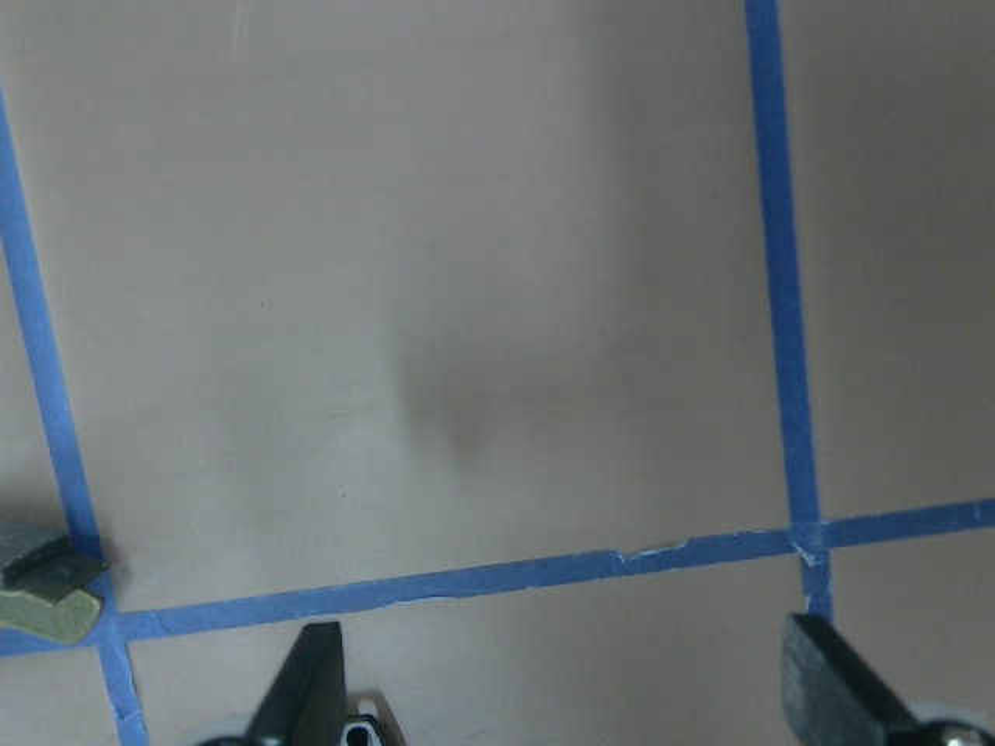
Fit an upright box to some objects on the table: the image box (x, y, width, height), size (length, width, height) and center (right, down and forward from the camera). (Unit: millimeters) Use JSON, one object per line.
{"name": "black metal part", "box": [9, 553, 98, 52], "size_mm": [15, 5, 28], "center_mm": [-137, 64, 229]}

